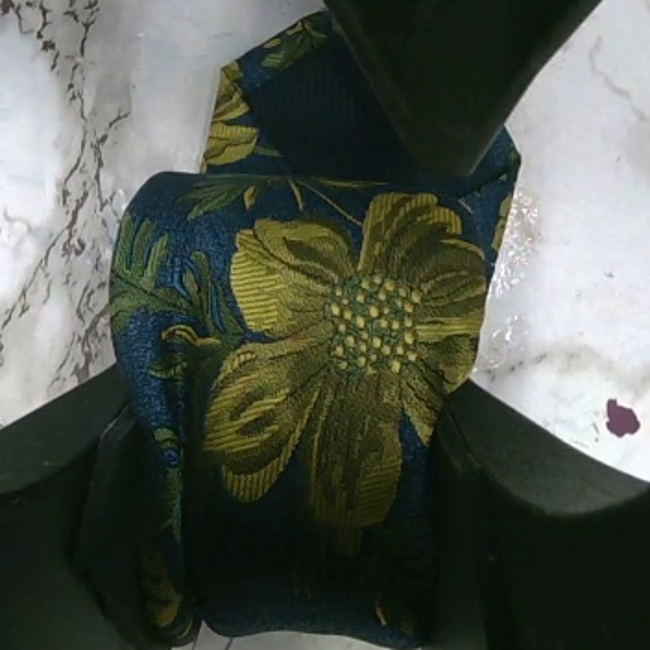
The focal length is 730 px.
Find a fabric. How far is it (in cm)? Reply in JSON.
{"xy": [298, 281], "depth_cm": 9.7}
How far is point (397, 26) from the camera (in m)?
0.115
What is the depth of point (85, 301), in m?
0.153
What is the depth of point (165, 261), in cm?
9.9
